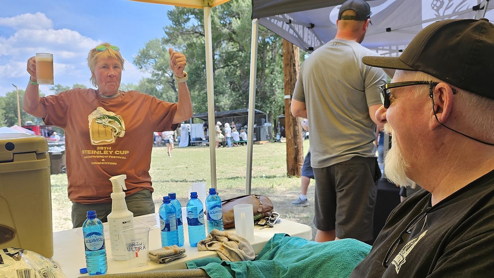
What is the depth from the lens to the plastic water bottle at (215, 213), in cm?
158.0
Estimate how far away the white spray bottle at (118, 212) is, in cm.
129.4
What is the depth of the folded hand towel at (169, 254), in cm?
129.9
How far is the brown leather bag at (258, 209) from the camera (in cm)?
178.7
